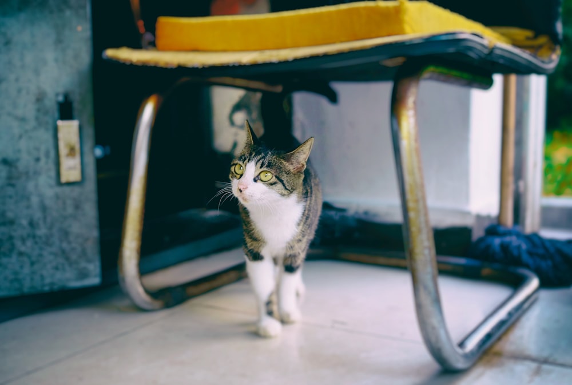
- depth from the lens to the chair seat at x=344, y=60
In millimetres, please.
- I'd estimate 936 millimetres.
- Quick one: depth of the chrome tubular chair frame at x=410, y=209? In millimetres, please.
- 972 millimetres, roughly.
